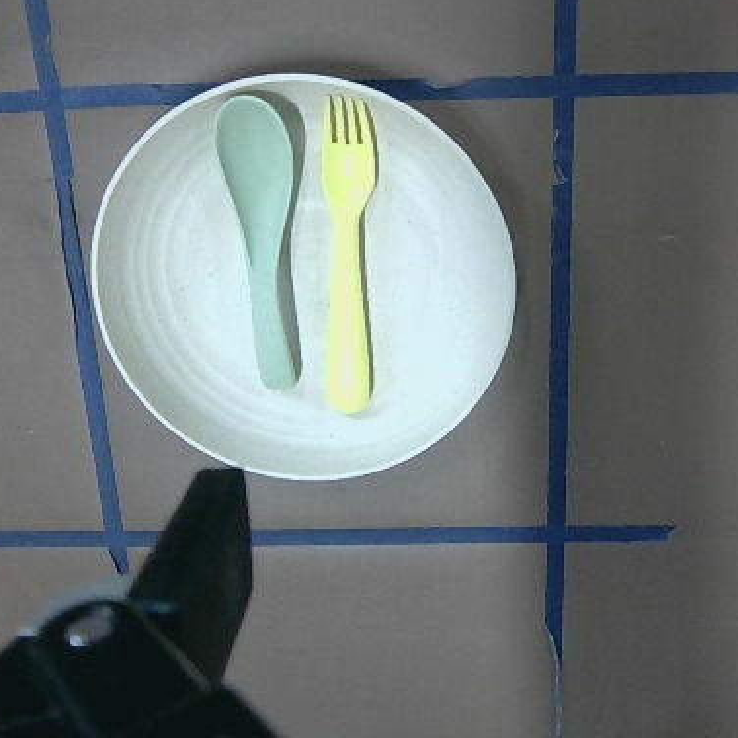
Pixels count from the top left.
Looking at the plate @ (168, 245), how wide is it? Tell me briefly. Just about 198 mm.
